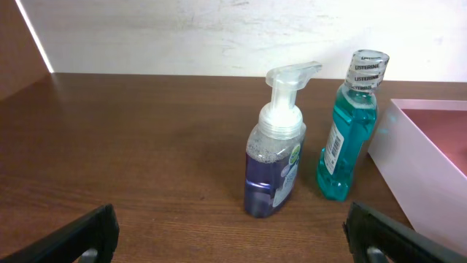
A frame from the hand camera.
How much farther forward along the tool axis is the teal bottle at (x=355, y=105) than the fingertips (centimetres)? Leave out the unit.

15.0

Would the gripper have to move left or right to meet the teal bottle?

right

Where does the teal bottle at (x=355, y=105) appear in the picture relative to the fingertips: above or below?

above

